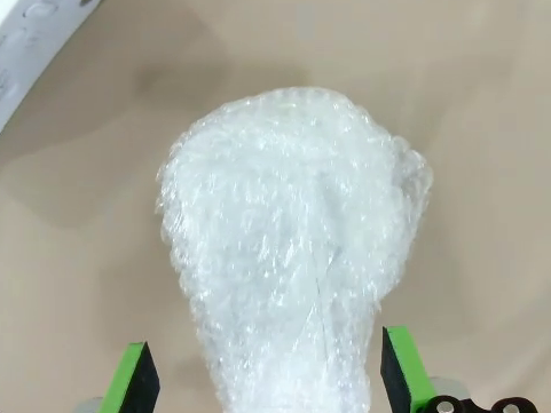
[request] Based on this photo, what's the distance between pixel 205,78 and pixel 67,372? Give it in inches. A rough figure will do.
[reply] 8 in
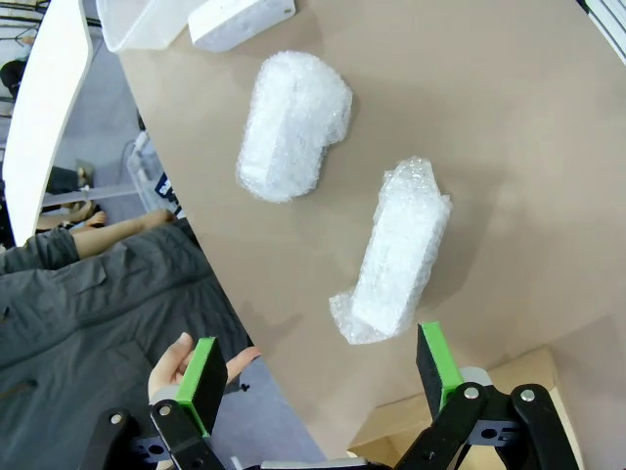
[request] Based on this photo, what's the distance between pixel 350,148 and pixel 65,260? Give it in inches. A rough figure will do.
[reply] 23 in
